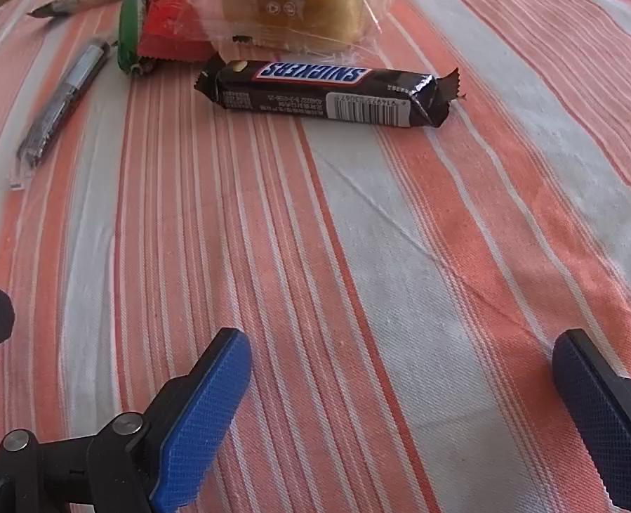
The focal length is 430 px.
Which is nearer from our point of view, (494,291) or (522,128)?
(494,291)

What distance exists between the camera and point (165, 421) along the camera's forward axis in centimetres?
8.1

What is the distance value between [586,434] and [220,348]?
0.093 meters

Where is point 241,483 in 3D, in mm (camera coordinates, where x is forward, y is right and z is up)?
(107, -23, -62)

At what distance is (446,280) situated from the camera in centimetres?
12.5

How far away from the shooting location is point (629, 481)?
5.8 centimetres

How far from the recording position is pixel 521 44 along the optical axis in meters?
0.175

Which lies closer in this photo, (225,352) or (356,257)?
(225,352)

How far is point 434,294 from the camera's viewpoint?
12.3 cm

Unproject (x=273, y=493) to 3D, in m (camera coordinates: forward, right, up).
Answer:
(0.105, -0.014, -0.064)

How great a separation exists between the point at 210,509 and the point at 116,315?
71mm

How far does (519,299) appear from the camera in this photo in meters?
0.117

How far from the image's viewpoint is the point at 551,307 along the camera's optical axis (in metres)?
0.114

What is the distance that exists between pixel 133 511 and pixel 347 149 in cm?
13.6

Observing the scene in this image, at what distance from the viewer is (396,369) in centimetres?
11.5

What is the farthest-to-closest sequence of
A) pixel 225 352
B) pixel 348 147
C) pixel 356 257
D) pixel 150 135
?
pixel 150 135 > pixel 348 147 > pixel 356 257 > pixel 225 352

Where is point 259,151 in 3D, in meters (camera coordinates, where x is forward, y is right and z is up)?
(0.165, -0.023, 0.040)

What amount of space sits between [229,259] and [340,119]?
0.070 m

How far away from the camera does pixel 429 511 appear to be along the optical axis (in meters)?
0.095

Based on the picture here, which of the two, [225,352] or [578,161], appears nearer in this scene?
[225,352]

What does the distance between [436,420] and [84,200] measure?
0.536ft

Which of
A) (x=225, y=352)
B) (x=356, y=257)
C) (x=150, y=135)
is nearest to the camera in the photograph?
(x=225, y=352)

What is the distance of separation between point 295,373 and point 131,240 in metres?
0.082
